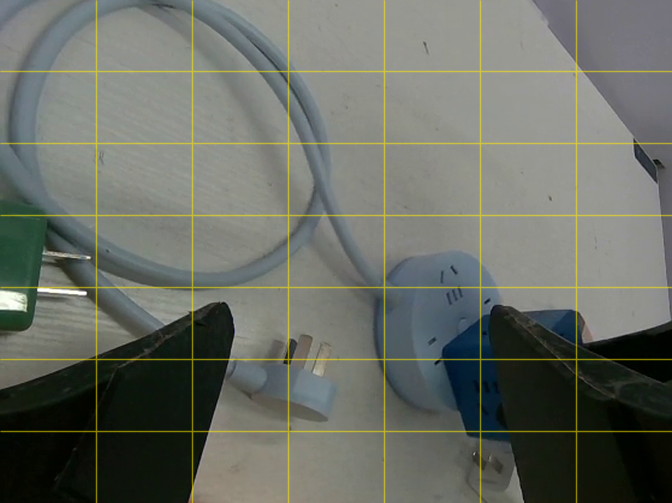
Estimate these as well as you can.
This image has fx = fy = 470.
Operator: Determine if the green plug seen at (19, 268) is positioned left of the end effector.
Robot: Yes
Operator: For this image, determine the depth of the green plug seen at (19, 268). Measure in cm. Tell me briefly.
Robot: The depth is 14.5 cm.
